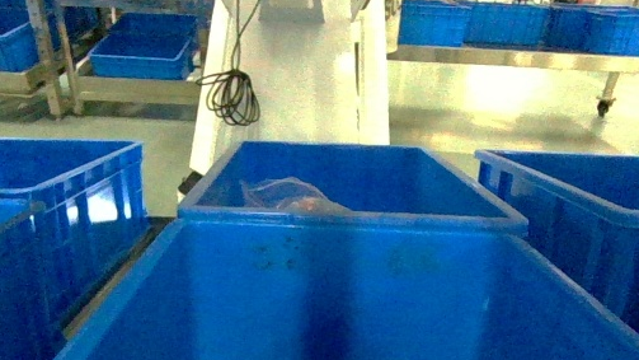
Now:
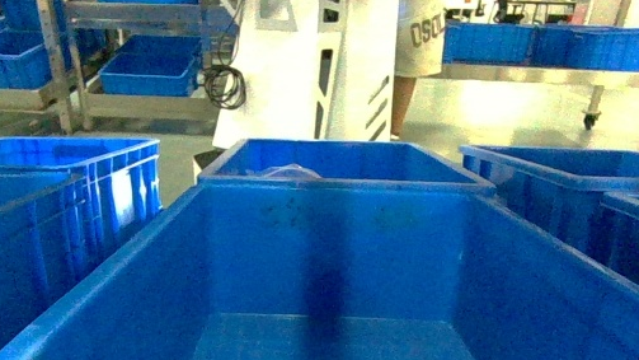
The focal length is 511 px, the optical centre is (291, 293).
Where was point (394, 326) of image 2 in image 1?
out of view
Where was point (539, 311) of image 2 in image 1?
out of view
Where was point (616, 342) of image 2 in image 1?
out of view
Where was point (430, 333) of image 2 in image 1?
out of view
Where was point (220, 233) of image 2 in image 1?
[204, 276]
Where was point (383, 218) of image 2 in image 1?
[395, 260]
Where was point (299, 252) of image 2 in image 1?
[297, 298]
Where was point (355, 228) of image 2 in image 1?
[362, 271]
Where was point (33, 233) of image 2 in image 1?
out of view
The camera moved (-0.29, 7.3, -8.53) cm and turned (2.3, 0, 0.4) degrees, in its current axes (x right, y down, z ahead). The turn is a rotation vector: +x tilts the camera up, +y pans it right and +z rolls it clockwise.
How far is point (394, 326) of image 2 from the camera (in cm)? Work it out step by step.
Same point in image 1: out of view, so can't triangulate
Estimated depth ≈ 60.4 cm
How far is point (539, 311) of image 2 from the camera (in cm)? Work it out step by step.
Same point in image 1: out of view, so can't triangulate
Estimated depth ≈ 40.3 cm
